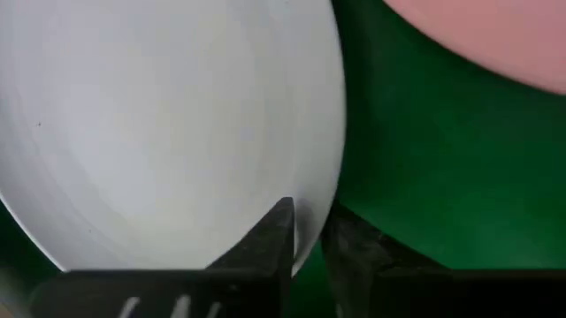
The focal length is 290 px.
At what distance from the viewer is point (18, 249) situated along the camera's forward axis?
0.679 feet

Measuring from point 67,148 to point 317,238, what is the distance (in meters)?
0.148

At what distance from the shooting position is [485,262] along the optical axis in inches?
4.06

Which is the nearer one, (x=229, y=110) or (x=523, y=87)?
(x=523, y=87)

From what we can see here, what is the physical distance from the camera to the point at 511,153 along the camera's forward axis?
3.57 inches

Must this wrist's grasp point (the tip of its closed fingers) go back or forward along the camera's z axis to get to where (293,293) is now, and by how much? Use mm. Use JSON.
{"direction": "forward", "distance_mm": 29}

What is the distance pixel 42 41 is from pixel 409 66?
0.168m

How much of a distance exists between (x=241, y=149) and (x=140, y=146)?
0.184 feet

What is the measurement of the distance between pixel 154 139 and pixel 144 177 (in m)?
0.022

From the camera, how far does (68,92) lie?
5.73 inches

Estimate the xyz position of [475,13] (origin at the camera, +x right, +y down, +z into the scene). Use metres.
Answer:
(0.048, -0.038, 0.072)

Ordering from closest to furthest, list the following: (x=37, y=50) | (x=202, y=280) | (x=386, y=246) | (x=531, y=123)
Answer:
(x=202, y=280)
(x=386, y=246)
(x=531, y=123)
(x=37, y=50)

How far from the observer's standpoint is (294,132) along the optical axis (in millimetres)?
105

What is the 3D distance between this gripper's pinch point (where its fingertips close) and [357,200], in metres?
0.020

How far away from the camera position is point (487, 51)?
0.222 ft

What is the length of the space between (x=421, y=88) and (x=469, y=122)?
0.019m

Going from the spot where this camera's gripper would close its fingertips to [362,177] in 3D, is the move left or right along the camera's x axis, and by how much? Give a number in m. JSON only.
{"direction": "right", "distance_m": 0.020}

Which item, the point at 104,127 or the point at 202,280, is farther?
the point at 104,127

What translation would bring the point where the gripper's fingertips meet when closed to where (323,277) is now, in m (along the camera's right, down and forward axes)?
(0.007, 0.034, 0.021)

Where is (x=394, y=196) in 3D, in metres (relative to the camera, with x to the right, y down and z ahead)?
(0.041, 0.013, 0.108)

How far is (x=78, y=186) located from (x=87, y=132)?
3.4 centimetres

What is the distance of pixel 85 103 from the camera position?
144 millimetres

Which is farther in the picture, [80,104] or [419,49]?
[80,104]

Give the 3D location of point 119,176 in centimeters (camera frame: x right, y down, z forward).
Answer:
(-8.7, 0.7, 14.9)

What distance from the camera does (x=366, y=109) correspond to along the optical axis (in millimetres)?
103

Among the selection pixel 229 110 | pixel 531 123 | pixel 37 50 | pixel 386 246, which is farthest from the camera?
pixel 37 50

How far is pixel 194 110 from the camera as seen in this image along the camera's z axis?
0.401ft
